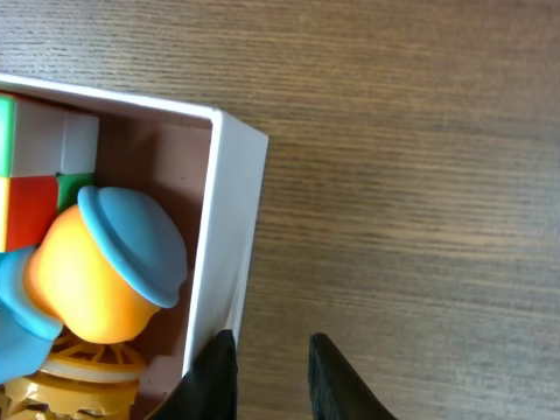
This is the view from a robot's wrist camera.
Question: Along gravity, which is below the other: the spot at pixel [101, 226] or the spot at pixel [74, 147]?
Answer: The spot at pixel [74, 147].

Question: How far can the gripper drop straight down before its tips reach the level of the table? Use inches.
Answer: 2.9 in.

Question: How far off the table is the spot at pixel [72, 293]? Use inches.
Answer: 1.9 in.

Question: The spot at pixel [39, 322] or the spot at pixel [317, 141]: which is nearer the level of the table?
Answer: The spot at pixel [317, 141].

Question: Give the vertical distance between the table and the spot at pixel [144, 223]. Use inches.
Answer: 1.3 in.

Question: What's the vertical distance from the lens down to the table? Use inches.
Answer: 6.4 in.

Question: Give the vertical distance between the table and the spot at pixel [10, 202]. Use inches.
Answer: 1.9 in.

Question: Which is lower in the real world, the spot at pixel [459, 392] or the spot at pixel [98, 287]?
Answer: The spot at pixel [459, 392].

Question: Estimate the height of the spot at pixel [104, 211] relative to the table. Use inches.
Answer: 1.6 in.

